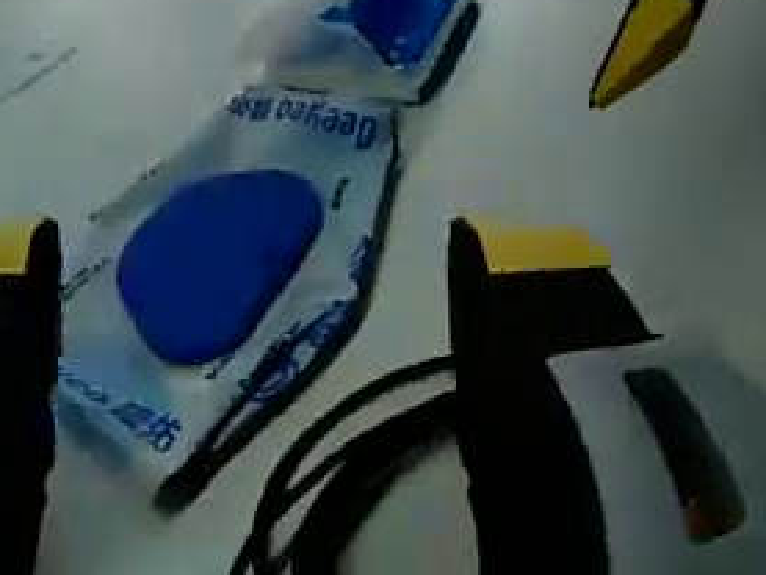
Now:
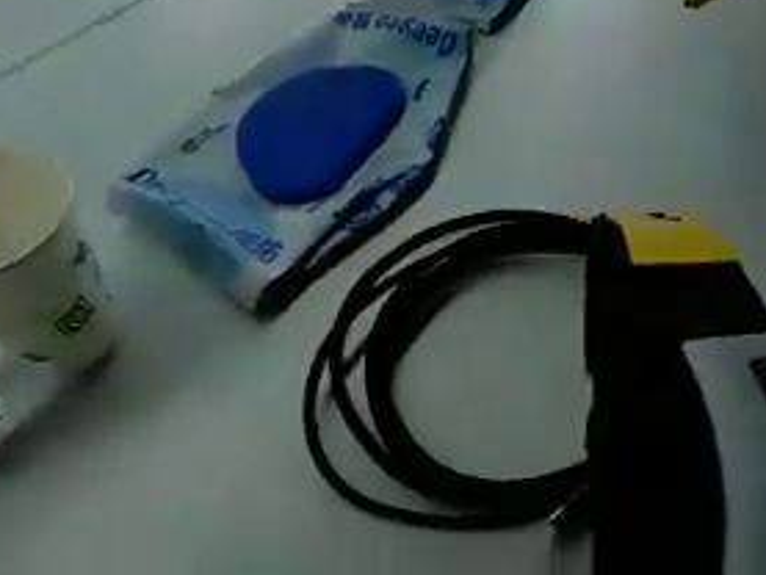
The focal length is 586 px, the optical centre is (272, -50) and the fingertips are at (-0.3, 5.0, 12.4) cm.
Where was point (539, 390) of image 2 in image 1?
out of view
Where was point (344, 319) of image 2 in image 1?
[264, 521]
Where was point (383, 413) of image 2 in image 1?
out of view
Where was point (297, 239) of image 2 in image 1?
[198, 416]
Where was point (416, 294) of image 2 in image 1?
[351, 482]
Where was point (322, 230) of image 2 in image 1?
[226, 404]
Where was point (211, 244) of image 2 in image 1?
[93, 429]
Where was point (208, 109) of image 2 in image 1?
[85, 239]
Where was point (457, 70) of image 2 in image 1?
[382, 164]
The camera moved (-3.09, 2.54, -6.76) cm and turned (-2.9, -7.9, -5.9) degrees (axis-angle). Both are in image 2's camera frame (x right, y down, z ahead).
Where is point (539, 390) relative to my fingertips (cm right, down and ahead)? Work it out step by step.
In image 1: out of view, so can't triangulate
Depth ≈ 14.7 cm
Right of the camera ≈ 9.4 cm
Down from the camera ≈ 15.6 cm
From the fingertips = (right, down, depth) − fingertips = (9.4, 15.6, 14.7) − (-0.3, 5.0, 12.4) = (9.7, 10.6, 2.3) cm
If I closed now, would that point be between the fingertips? no
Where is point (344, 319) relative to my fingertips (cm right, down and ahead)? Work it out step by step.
In image 1: (264, 521)
Lens distortion: too large to triangulate
Depth ≈ 19.0 cm
Right of the camera ≈ 2.7 cm
Down from the camera ≈ 14.0 cm
From the fingertips = (right, down, depth) − fingertips = (2.7, 14.0, 19.0) − (-0.3, 5.0, 12.4) = (3.0, 9.0, 6.6) cm
If I closed now, would that point be between the fingertips? no
